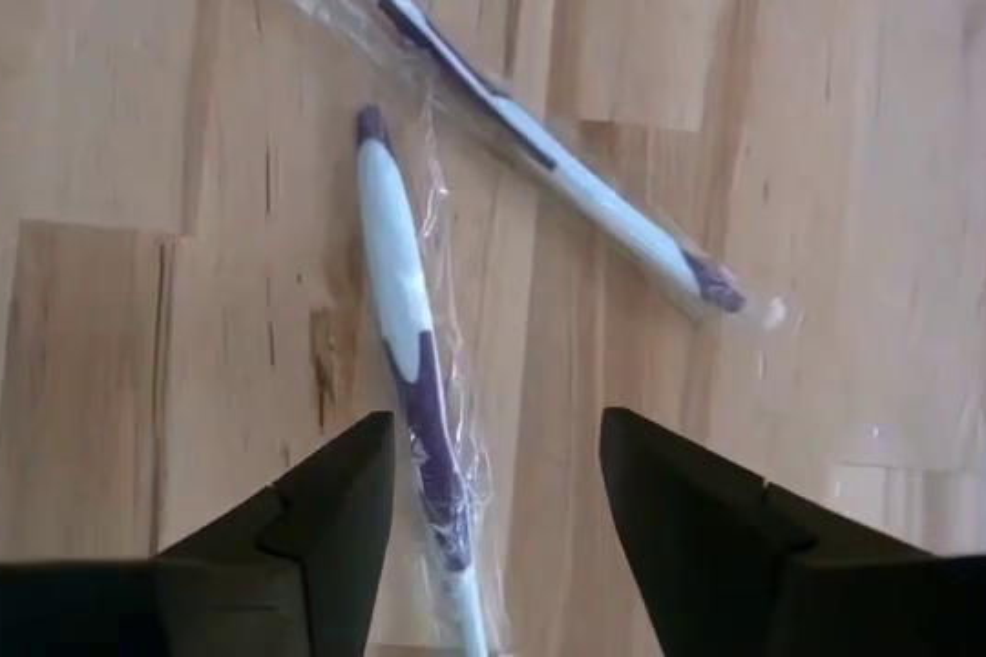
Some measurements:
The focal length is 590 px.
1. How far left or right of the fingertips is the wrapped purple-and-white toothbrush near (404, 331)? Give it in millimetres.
That's 23 millimetres left.
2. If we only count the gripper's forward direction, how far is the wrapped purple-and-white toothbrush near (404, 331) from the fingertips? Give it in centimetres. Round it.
4 centimetres from the fingertips.
